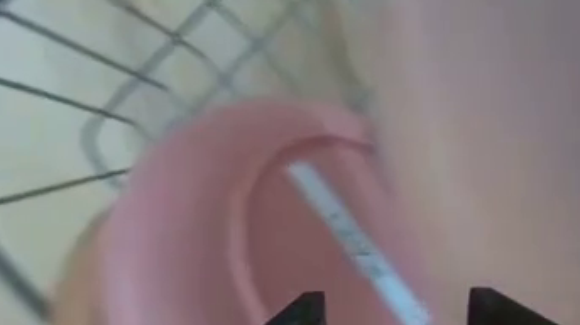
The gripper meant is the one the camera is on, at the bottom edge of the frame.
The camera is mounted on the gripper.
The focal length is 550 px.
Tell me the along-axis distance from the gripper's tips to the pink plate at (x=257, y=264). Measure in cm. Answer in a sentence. The remaining forward travel before the fingers are even with the pink plate at (x=257, y=264) is 9.2 cm.
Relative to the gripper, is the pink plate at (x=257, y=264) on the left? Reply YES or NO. YES.
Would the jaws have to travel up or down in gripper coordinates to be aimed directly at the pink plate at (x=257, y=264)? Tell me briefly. It's down.
